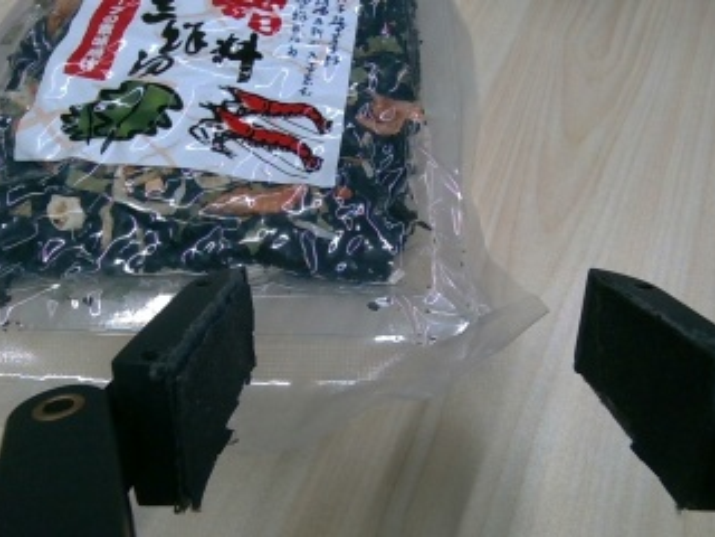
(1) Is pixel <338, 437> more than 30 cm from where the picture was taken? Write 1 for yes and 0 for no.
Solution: 0
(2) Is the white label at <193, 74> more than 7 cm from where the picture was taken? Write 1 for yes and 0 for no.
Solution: 1
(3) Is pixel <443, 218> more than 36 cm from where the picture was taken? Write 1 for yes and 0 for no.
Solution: 0
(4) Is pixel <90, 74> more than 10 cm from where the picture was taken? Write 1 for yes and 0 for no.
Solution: 1
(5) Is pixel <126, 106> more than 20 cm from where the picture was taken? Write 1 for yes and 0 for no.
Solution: 0
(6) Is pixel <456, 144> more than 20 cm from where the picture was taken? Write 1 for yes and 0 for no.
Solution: 0
